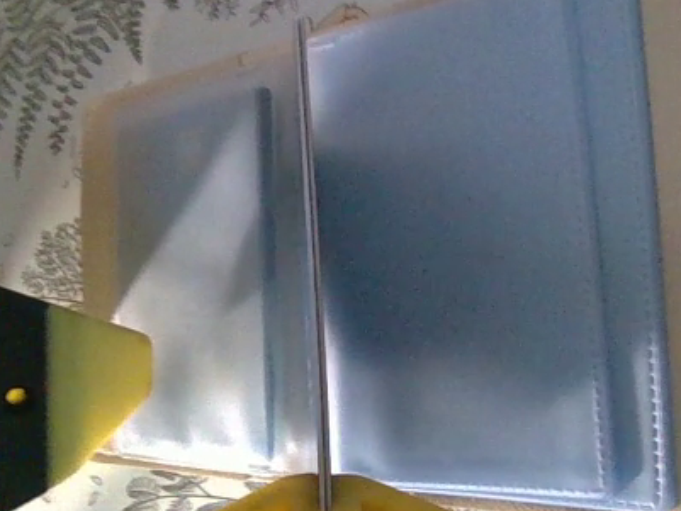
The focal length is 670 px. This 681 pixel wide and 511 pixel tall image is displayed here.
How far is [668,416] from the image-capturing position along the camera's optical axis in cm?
11.1

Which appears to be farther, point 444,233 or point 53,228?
point 53,228

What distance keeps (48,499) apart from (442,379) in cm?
14.4

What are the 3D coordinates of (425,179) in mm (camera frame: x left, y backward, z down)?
(-17, -132, -15)

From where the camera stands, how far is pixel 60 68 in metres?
0.21

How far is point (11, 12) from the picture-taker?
0.23 metres

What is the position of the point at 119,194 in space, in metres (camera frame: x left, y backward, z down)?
(0.061, -0.181, -0.017)

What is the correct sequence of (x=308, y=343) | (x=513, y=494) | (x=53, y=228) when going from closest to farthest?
(x=513, y=494)
(x=308, y=343)
(x=53, y=228)

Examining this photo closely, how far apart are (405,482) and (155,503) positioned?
0.08 m

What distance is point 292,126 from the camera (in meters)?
0.15

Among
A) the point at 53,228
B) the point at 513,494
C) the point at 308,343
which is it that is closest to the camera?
the point at 513,494

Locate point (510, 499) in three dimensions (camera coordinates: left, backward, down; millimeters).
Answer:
(-32, -124, 46)

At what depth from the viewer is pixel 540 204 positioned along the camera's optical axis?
0.12 m

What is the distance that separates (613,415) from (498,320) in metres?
0.03

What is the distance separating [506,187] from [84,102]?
144mm

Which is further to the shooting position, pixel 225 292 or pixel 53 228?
pixel 53 228

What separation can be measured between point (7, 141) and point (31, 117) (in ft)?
0.05

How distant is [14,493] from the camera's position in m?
0.12

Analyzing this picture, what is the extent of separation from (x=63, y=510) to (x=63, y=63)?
0.14 meters

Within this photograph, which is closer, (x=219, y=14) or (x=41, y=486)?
(x=41, y=486)

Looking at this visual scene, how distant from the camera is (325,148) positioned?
0.475 ft

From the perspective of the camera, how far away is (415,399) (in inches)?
5.15

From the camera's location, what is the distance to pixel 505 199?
123 millimetres
